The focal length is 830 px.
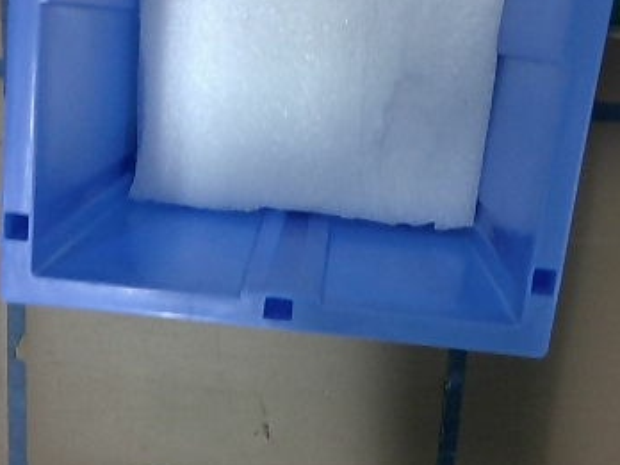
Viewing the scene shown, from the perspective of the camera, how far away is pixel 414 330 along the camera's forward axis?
1.003ft

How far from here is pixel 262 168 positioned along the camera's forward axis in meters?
0.397

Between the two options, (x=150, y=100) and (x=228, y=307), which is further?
(x=150, y=100)

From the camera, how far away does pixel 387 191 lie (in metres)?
0.399

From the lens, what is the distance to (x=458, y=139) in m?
0.390

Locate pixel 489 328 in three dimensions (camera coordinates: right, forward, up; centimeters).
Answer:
(6.6, 30.4, -3.5)

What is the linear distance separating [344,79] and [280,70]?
0.099ft

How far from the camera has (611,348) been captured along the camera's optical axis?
45.2 centimetres

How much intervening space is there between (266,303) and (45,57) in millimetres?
117

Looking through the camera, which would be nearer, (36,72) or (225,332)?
(36,72)

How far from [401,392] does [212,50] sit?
8.44 inches

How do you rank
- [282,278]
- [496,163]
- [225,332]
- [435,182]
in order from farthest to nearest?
[225,332]
[435,182]
[496,163]
[282,278]

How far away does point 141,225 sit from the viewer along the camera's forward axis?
37.4 cm

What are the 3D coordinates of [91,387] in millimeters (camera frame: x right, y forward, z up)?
(-120, 468, -85)

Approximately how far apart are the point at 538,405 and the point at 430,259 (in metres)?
0.145

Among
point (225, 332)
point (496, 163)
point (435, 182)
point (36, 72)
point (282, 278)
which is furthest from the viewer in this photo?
point (225, 332)

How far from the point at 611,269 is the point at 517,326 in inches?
6.45

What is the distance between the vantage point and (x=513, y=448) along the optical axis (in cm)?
47.0

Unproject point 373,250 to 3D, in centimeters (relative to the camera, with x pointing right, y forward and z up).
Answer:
(2.9, 37.4, -0.8)

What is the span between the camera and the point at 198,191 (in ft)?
1.314

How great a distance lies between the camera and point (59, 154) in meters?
0.319

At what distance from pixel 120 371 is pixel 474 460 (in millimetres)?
205

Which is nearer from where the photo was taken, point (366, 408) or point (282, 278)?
point (282, 278)
